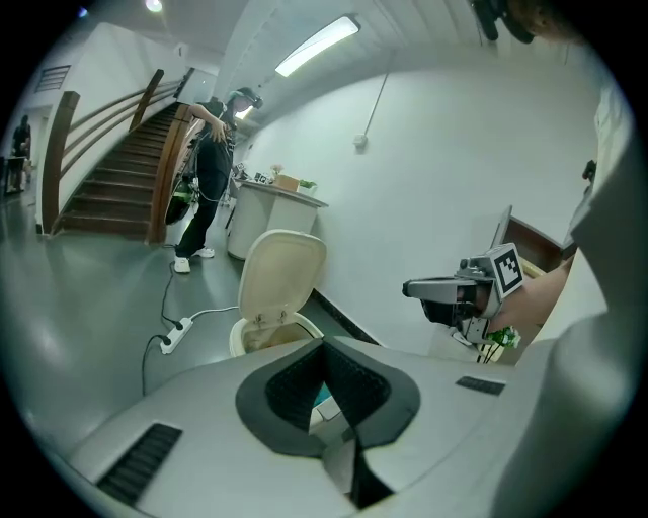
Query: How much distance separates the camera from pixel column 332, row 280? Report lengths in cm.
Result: Its depth is about 122.0 centimeters.
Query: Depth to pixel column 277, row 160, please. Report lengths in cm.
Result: Roughly 204.8 centimeters.
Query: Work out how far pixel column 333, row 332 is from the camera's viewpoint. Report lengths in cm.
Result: Pixel column 333, row 332 sits about 102.1 centimeters away.
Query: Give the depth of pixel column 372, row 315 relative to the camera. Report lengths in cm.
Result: I'd say 97.1 centimeters.
